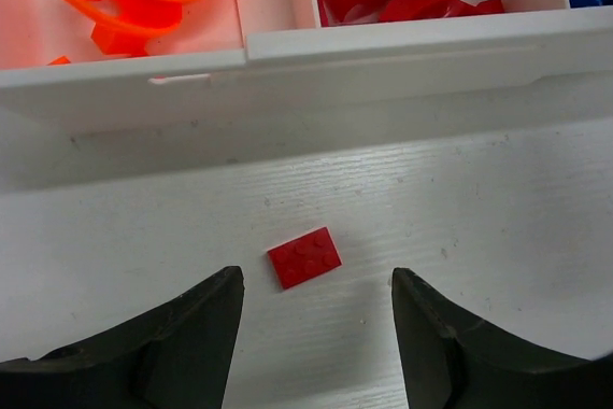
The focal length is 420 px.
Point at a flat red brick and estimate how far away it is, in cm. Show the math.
Location: (304, 257)
Endpoints: (274, 271), (335, 245)
Span in pixels = √((335 − 274)² + (271 − 245)²) = 66 px
True span ≈ 2.4 cm
Depth = focal length × true span / span in pixels = 420 × 2.4 / 66 = 15.3 cm
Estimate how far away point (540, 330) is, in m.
0.179
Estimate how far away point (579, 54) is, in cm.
14.3
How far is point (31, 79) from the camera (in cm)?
9.6
